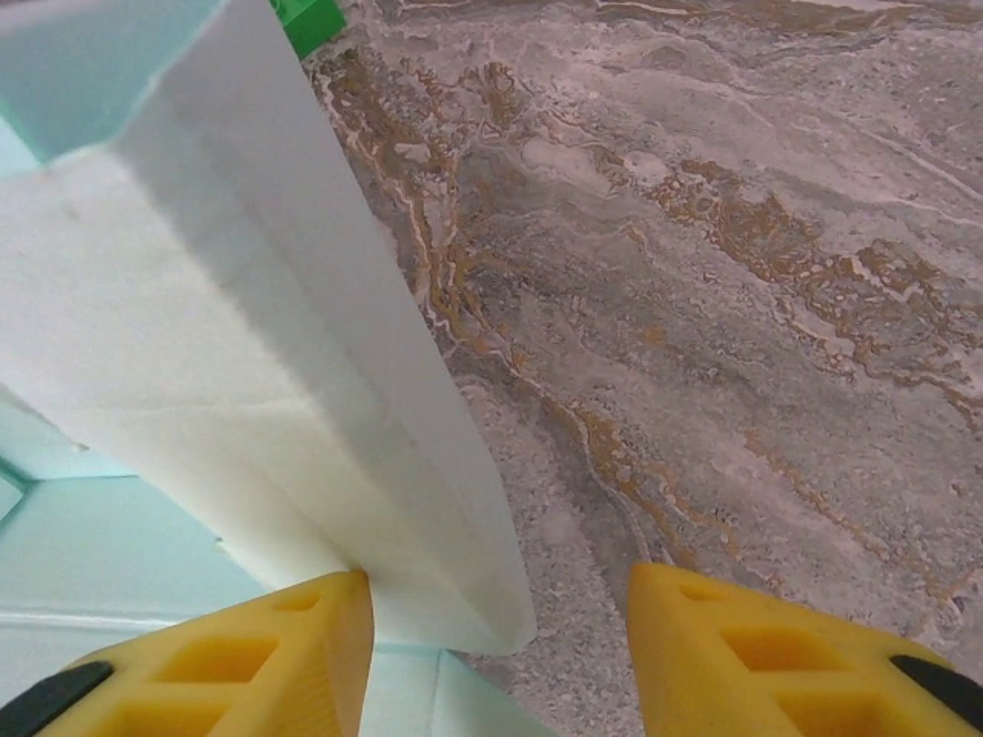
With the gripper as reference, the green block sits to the left.
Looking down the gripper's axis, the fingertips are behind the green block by 23 centimetres.
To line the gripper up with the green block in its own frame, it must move 10 centimetres up.
